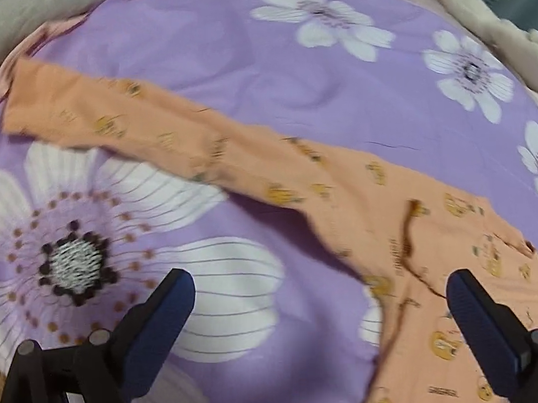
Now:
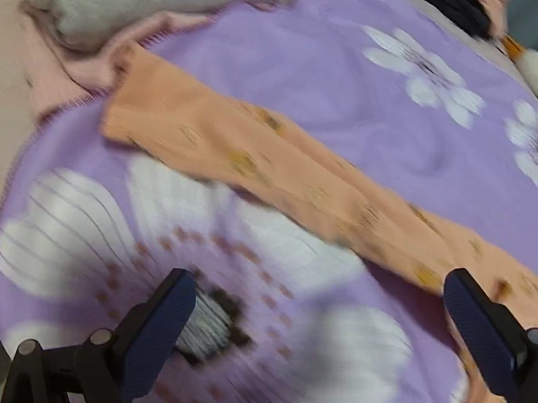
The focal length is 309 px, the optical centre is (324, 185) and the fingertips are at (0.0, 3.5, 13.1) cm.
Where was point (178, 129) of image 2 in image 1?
[59, 113]
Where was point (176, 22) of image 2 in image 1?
[53, 29]
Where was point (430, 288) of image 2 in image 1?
[283, 204]
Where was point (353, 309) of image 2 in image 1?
[214, 235]
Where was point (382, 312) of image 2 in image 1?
[244, 235]
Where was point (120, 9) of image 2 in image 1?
[8, 33]
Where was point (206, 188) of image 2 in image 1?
[82, 155]
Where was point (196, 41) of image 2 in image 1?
[73, 39]
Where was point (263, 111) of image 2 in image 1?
[128, 82]
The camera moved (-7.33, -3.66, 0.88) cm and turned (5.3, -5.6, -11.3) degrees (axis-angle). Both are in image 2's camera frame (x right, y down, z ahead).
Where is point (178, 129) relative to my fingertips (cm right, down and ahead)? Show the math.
Same point in image 1: (59, 113)
Lens distortion: too large to triangulate
Estimated depth ≈ 16.9 cm
Right of the camera ≈ -8.8 cm
Down from the camera ≈ -3.4 cm
Offset = (right, down, depth) - fingertips = (-8.8, -3.4, 16.9) - (0.0, 3.5, 13.1) = (-8.8, -6.9, 3.8) cm
Between the fingers? no
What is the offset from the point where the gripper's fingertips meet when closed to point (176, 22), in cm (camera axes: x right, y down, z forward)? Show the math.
Same point in image 1: (53, 29)
Lens distortion: too large to triangulate
Estimated depth ≈ 17.7 cm
Right of the camera ≈ -10.4 cm
Down from the camera ≈ -11.5 cm
Offset = (right, down, depth) - fingertips = (-10.4, -11.5, 17.7) - (0.0, 3.5, 13.1) = (-10.4, -15.0, 4.6) cm
Between the fingers? no
